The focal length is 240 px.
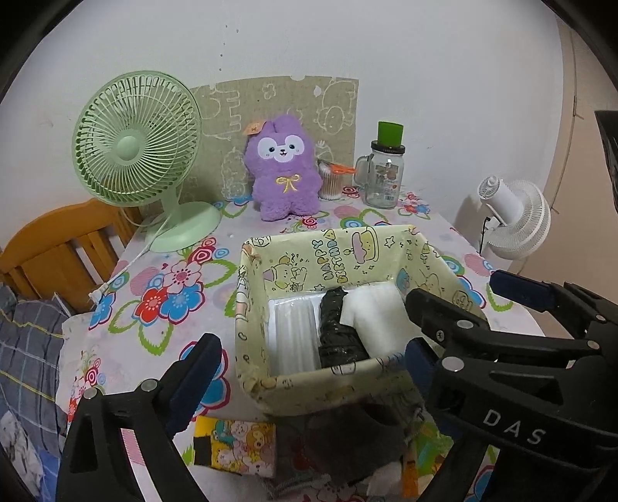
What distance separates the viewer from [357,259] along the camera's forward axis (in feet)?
0.879

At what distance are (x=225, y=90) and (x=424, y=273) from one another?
50.2cm

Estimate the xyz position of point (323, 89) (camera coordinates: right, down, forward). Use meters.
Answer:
(0.027, -0.398, 0.412)

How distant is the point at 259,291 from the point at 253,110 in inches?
16.17

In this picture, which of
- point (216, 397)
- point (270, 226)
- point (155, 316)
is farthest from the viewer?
point (270, 226)

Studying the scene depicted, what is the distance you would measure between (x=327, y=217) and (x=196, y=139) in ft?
0.928

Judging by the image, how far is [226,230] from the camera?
43.1 cm

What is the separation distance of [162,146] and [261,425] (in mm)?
351

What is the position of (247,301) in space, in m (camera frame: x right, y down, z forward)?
(-0.050, 0.025, 0.181)

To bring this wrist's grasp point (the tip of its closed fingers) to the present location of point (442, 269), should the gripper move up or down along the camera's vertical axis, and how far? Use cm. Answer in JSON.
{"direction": "up", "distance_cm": 3.5}

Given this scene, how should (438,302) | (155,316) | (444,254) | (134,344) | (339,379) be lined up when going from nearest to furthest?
(438,302)
(339,379)
(134,344)
(155,316)
(444,254)

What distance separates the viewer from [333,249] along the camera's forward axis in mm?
255

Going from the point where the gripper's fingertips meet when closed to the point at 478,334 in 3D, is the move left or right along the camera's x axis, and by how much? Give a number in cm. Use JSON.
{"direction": "right", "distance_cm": 6.0}

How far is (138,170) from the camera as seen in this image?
0.244m

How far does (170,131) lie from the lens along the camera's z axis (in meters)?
0.237

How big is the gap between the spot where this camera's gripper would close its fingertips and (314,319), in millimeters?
139

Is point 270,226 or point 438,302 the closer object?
point 438,302

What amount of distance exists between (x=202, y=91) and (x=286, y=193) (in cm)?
30.4

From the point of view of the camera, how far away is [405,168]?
0.583 m

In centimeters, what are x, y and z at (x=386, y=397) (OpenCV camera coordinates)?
(7.3, 12.4, 19.9)

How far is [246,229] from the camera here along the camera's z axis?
430 millimetres

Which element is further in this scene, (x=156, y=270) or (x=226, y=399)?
(x=156, y=270)

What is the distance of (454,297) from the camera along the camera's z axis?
19.0 cm

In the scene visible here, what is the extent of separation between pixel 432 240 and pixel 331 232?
0.263 m

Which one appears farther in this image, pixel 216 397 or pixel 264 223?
pixel 264 223

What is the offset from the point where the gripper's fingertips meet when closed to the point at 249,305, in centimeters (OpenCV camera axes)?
(-5.0, -0.6, 5.5)

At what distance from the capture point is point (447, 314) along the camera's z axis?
0.090 meters
